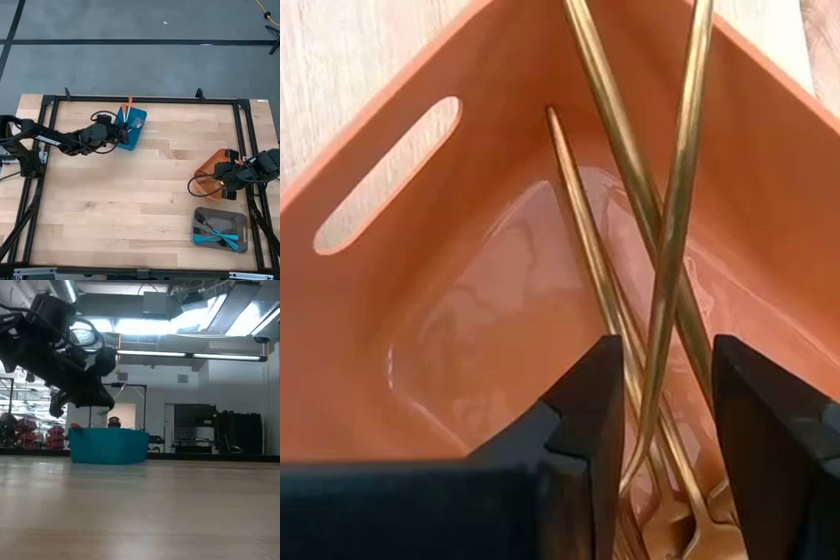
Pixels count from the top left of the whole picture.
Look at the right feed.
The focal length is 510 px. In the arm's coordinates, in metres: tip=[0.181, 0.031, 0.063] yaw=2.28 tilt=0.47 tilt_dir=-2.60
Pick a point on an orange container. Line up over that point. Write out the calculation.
Orange container: pixel (331, 342)
Where the gripper would land: (635, 352)
Gap right in the image ≈ -0.089 m
Gap up in the image ≈ 0.004 m
Image right, in the arm's axes = (cos(yaw), sin(yaw)) = (cos(2.28), sin(2.28)) = (-0.651, 0.759)
Image up, in the arm's axes = (-sin(yaw), cos(yaw)) = (-0.759, -0.651)
Move = gap right × image right + gap up × image up = -0.089 × (-0.651, 0.759) + 0.004 × (-0.759, -0.651) = (0.055, -0.070) m
Goal = tip + move = (0.181, 0.031) + (0.055, -0.070) = (0.236, -0.039) m
Length of the move = √(0.055² + (-0.070)²) = 0.089 m
Lined up before the move (within 0.02 m)? 0.089 ≥ 0.02, so no
